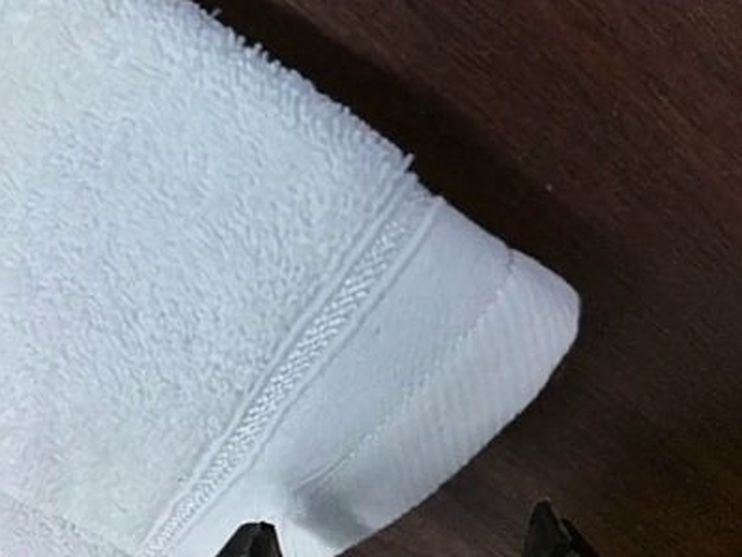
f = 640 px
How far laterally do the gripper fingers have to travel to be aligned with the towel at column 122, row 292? 4.6 cm to the left
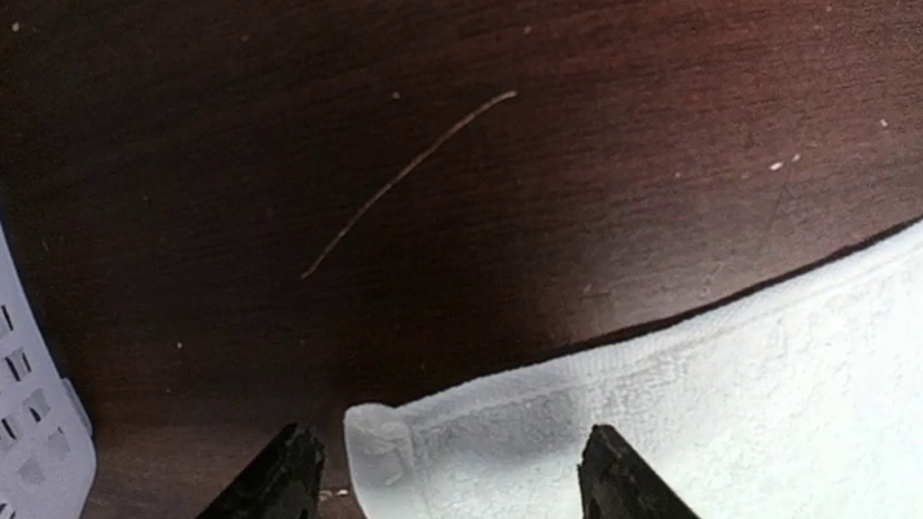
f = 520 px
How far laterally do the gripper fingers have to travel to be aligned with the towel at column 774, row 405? 7.8 cm to the right
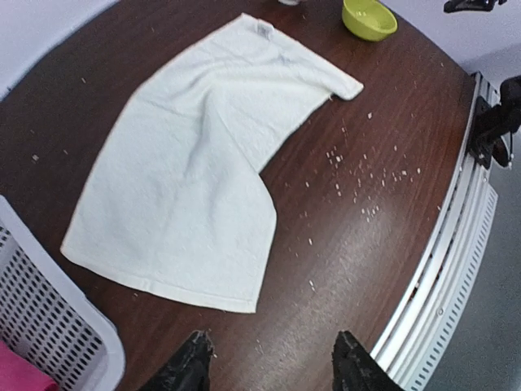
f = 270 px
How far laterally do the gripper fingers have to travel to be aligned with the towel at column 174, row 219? 11.1 cm to the left
